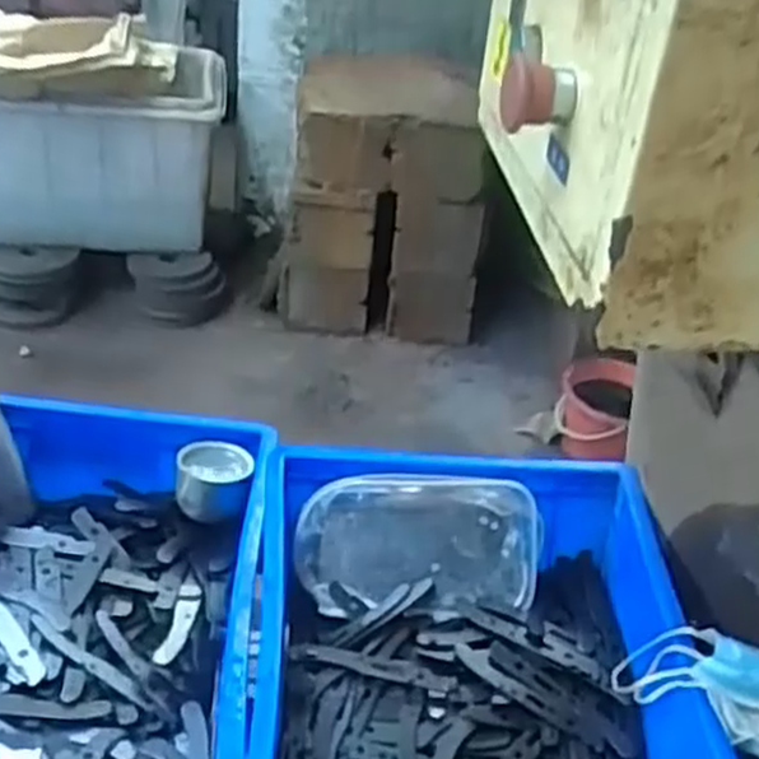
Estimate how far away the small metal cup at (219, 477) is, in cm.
83.2
